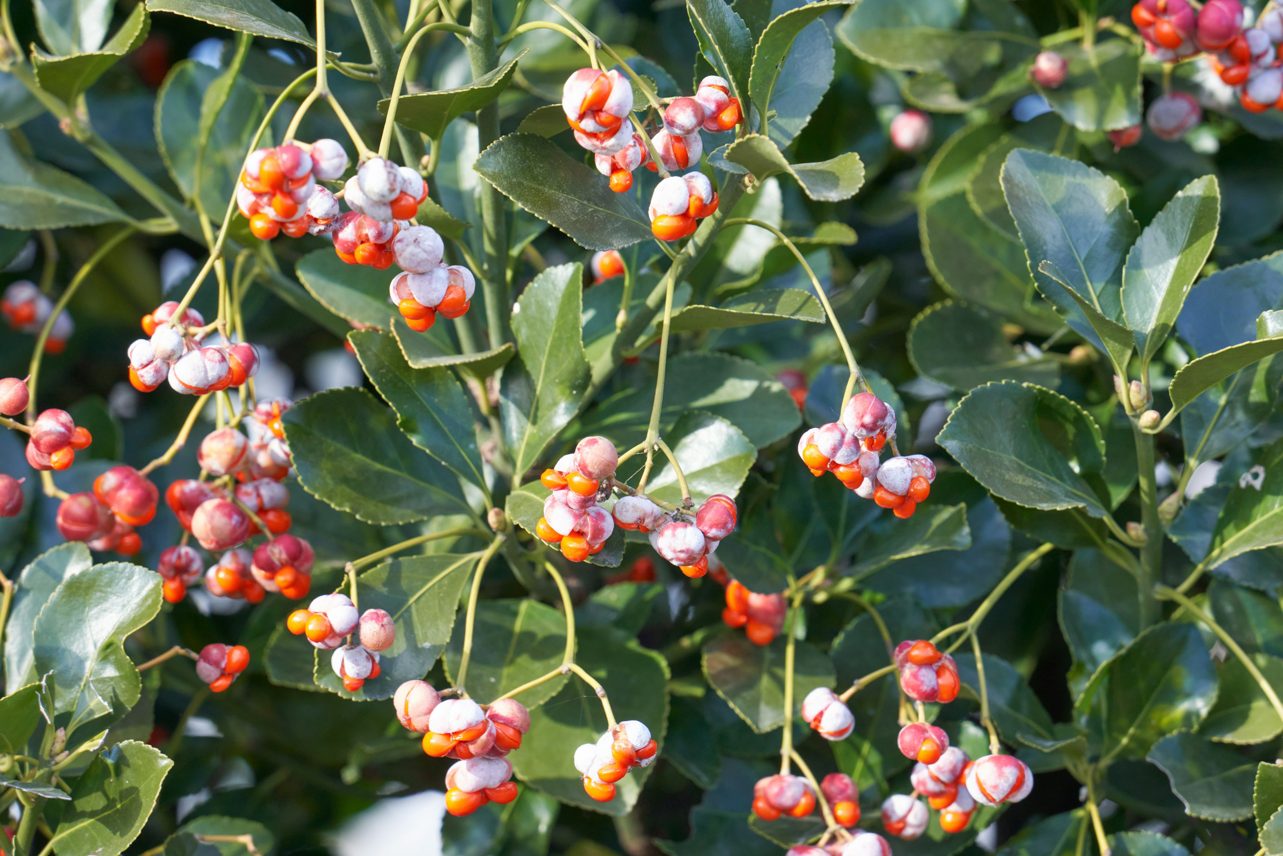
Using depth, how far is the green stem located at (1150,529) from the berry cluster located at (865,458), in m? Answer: 0.064
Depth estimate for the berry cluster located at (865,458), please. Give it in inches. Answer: 8.8
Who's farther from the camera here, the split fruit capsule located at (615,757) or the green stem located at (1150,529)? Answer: green stem
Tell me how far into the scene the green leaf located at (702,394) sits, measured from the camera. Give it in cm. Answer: 27.1
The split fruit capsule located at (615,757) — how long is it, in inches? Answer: 0.5
